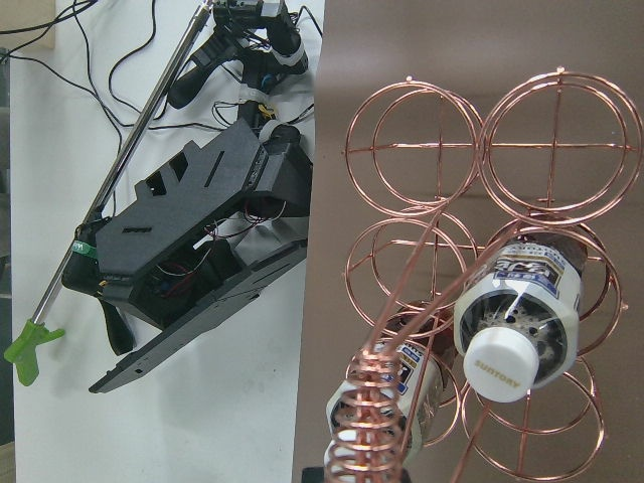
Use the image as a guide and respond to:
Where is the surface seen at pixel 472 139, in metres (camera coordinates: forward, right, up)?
(0.454, 0.145, 0.102)

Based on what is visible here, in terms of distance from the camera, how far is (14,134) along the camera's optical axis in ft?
2.917

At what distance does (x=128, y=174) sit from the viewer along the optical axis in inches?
30.60

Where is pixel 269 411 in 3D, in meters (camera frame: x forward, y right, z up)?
(0.696, -0.079, -0.248)

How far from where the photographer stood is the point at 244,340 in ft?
2.311

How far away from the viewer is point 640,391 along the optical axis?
1.356 feet

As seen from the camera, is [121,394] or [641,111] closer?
[641,111]

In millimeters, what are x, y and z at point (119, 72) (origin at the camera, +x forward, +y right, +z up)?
(777, -338, 285)

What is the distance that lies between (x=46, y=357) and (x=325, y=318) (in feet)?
2.179

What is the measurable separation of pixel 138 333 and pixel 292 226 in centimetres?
35.2

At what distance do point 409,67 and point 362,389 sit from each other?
358mm

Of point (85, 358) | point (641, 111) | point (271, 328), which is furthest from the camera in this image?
point (85, 358)

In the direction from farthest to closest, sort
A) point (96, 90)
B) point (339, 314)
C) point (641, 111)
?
point (96, 90) → point (339, 314) → point (641, 111)

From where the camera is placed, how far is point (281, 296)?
670 millimetres

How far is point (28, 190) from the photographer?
0.883 metres

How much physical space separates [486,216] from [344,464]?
0.311 m

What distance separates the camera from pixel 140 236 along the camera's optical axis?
556 millimetres

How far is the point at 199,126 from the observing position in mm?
714

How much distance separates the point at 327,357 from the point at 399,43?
1.138ft

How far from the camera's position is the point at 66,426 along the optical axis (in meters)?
0.884

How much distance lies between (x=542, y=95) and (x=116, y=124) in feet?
2.157

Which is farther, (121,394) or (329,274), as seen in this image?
(121,394)

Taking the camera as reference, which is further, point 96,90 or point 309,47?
point 96,90
